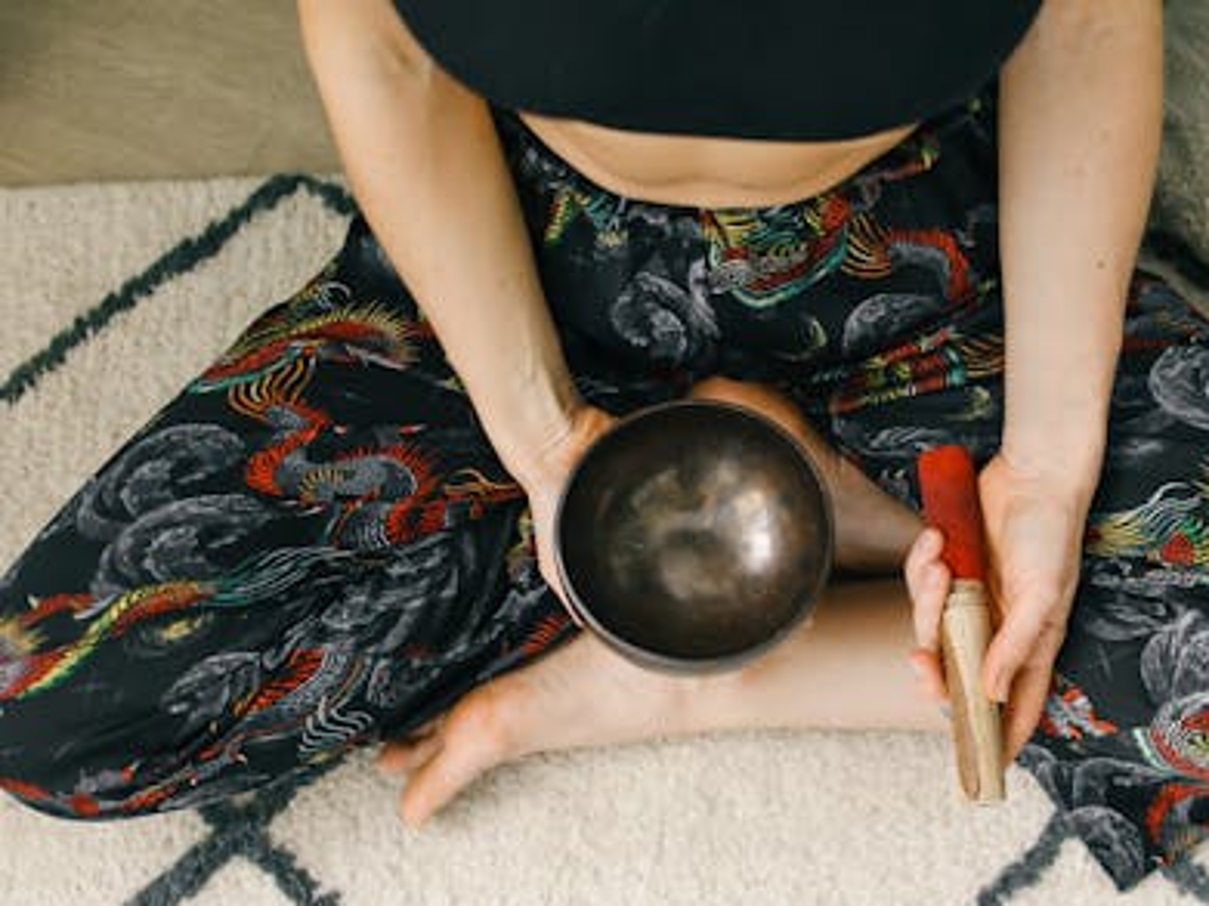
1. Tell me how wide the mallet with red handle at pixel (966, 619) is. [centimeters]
2.5 cm
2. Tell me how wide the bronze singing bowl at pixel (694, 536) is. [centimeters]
13.8 cm
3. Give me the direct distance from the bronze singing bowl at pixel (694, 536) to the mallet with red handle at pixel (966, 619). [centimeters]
15.3 cm
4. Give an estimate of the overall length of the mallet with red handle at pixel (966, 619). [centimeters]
17.7 cm
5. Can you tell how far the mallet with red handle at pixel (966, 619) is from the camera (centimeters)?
118.3 cm
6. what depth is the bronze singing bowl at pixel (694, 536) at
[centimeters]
124.0 cm
